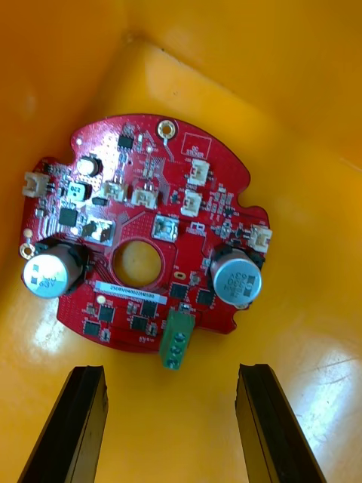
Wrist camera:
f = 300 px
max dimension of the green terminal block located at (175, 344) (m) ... 0.020
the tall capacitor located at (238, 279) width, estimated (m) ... 0.018
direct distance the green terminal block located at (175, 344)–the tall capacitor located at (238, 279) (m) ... 0.032
